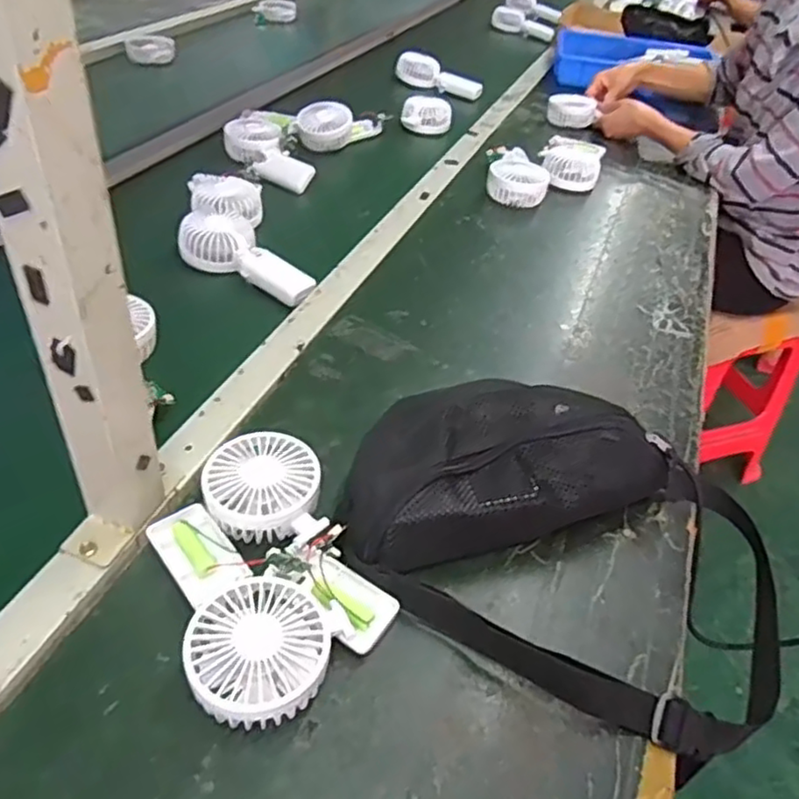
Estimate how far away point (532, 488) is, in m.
0.469
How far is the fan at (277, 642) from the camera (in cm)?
44.1
